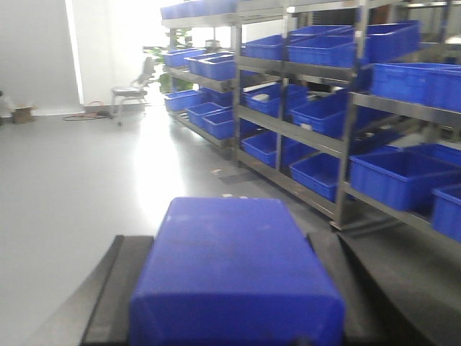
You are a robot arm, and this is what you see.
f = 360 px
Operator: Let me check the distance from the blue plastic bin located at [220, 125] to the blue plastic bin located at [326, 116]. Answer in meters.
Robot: 1.023 meters
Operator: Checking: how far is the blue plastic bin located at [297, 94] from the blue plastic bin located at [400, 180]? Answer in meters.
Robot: 1.156 meters
